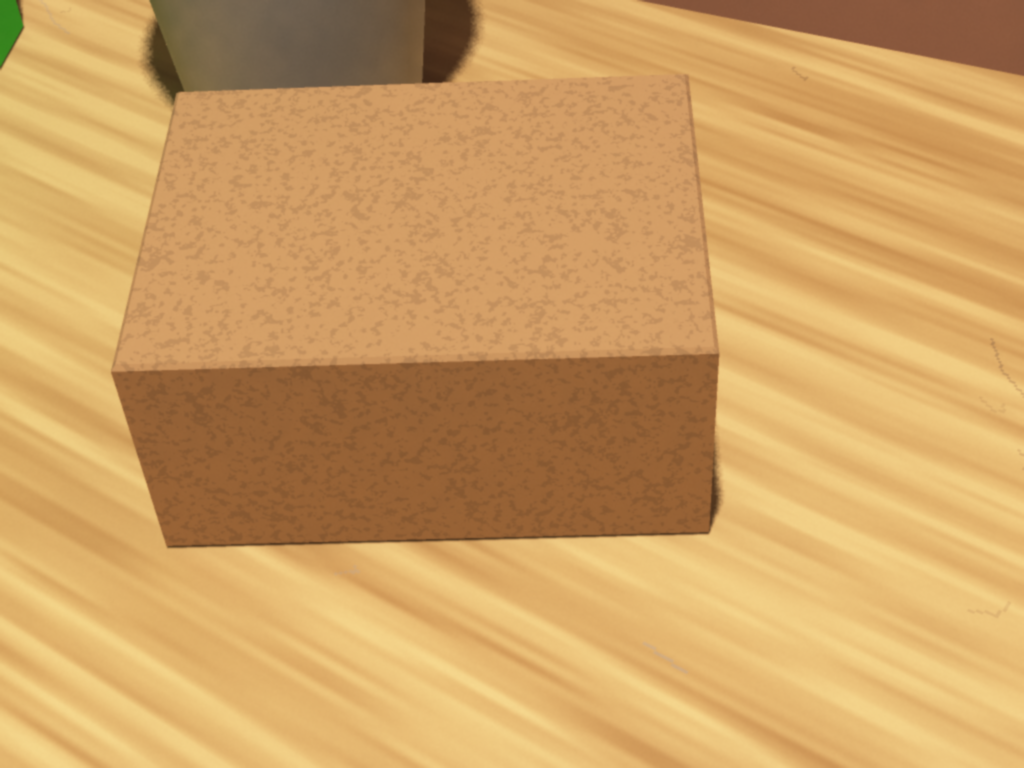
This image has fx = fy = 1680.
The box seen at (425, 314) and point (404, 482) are 32 mm apart.
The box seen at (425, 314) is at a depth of 273 mm.
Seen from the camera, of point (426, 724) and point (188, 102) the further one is point (188, 102).
